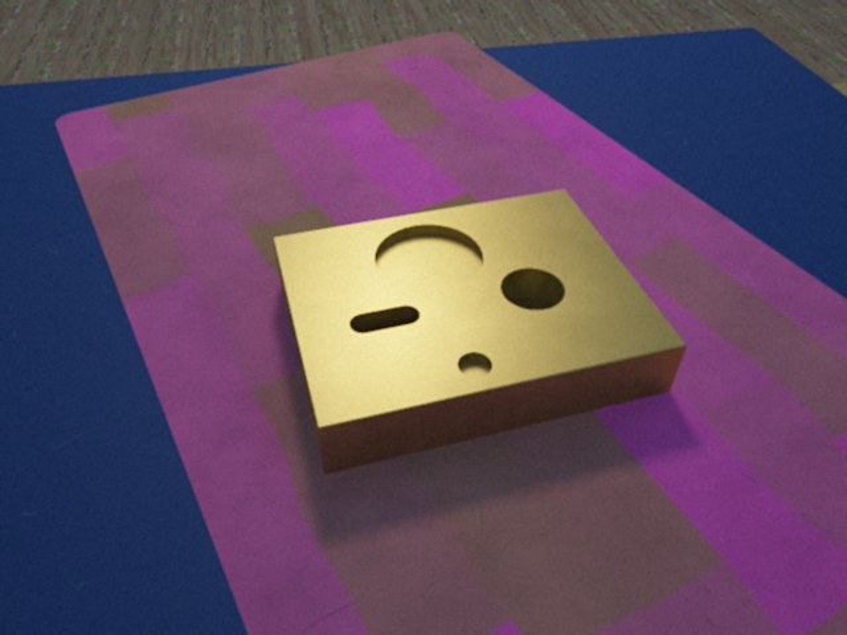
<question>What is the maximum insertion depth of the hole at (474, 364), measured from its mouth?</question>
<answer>5 millimetres</answer>
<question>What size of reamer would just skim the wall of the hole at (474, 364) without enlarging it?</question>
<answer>14 millimetres</answer>
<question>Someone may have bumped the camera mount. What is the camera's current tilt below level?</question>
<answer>44°</answer>
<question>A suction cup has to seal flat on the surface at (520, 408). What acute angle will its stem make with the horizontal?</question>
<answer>0°</answer>
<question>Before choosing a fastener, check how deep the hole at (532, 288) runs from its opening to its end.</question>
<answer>18 millimetres</answer>
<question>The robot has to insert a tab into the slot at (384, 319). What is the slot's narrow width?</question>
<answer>12 millimetres</answer>
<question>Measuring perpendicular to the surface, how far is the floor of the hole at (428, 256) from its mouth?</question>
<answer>6 millimetres</answer>
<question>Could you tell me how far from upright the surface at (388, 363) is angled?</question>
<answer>90°</answer>
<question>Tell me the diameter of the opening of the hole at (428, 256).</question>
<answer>50 millimetres</answer>
